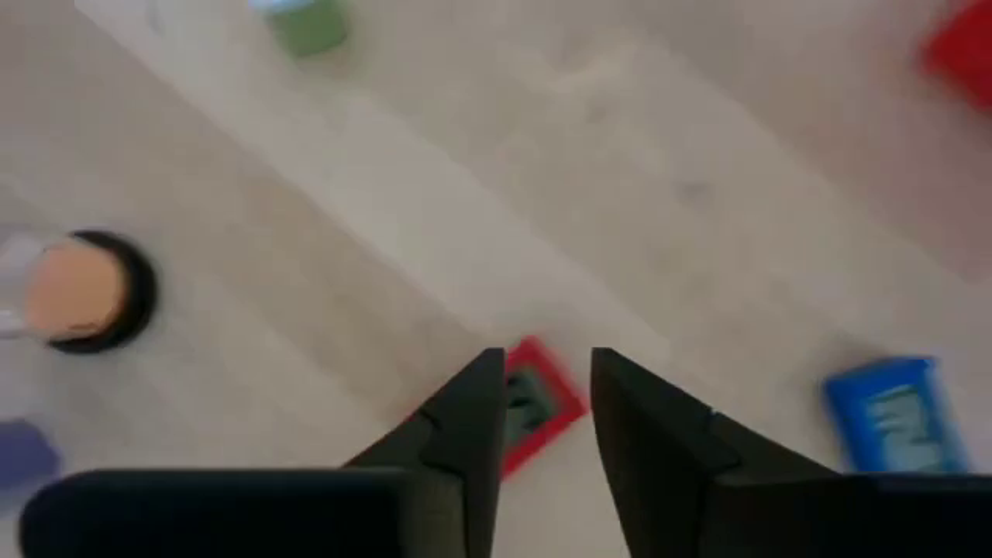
Input: When the red block at (x=958, y=48) is dragged toward the photo's centre, which side of it leads, left or right?
Output: Left.
Input: Would cropping away the right half of the photo leave the red block at (x=958, y=48) in it?
Output: No.
Input: Which way, right or left, should a helper shove the blue block at (x=884, y=396), as seen by the camera, so the gap between it and the gripper shrinks?
Output: Left.
Input: Suppose you tipped the photo onto its side so its top edge faced right. Which of the blue block at (x=884, y=396) or the red block at (x=958, y=48) would sit nearer the left edge?
Output: The blue block.
